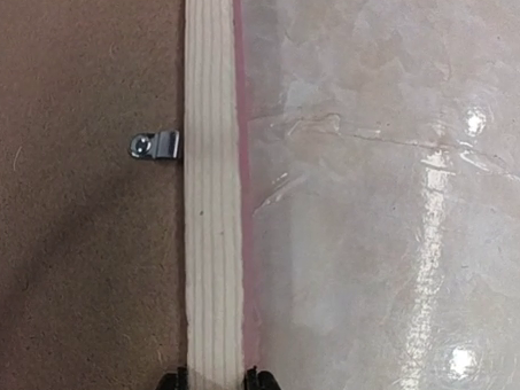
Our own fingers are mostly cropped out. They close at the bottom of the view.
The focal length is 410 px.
Is the brown backing located at 14,256 positioned less than 20cm from the arm's fingertips? Answer: yes
